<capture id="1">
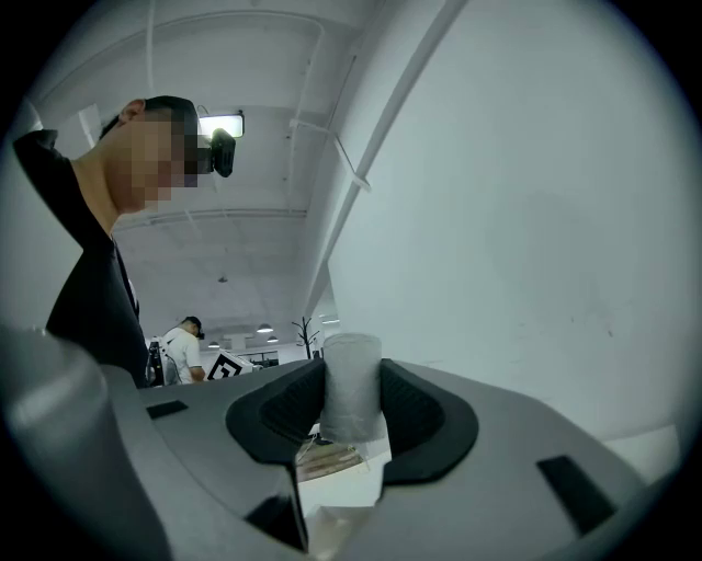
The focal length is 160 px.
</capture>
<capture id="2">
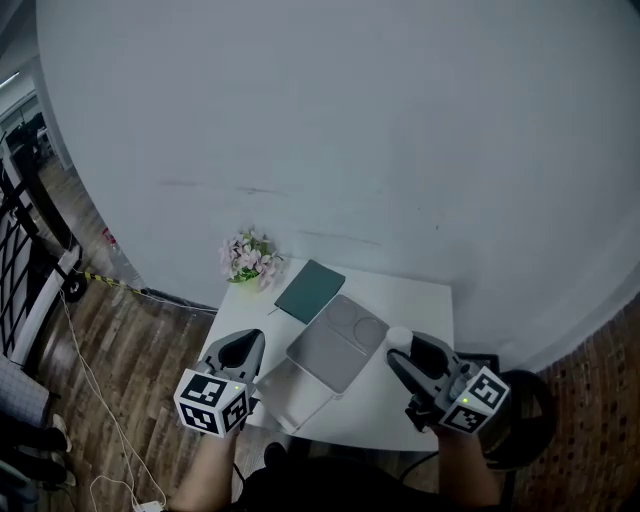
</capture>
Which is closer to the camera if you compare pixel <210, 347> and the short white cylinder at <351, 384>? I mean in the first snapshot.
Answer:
the short white cylinder at <351, 384>
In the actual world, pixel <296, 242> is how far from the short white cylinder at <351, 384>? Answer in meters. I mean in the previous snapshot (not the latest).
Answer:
3.81 metres
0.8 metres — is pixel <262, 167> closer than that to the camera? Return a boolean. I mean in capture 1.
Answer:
false
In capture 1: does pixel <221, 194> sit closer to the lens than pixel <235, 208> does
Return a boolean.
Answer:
true
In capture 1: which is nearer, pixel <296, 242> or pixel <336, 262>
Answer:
pixel <336, 262>
